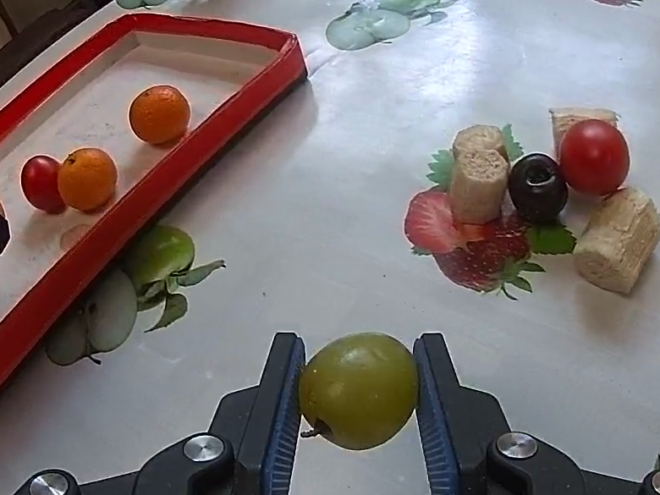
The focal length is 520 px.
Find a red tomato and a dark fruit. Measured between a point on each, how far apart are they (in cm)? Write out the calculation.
Red tomato: pixel (592, 156), depth ≈ 18.4 cm
Dark fruit: pixel (536, 179), depth ≈ 20.3 cm
Offset in the image plane ≈ 1.9 cm
Depth offset = 20.3 - 18.4 = 1.9 cm
Distance = sqrt(offset in the image plane^2 + depth offset^2) = sqrt(1.9^2 + 1.9^2) = 2.7 cm
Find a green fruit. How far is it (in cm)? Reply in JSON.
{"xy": [357, 390], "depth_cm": 10.1}
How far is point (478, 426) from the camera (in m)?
0.081
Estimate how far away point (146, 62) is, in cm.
38.0
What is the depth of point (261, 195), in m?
0.256
